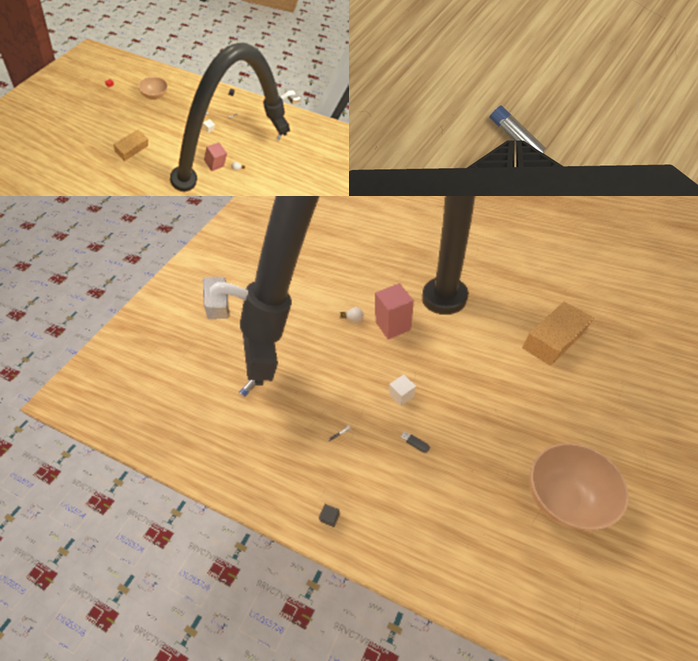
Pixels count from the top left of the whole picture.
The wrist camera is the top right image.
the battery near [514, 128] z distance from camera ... 18.0 centimetres
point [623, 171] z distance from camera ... 8.6 centimetres
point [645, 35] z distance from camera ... 21.6 centimetres
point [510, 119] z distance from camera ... 18.2 centimetres
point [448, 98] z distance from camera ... 19.7 centimetres
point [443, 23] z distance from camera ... 21.0 centimetres
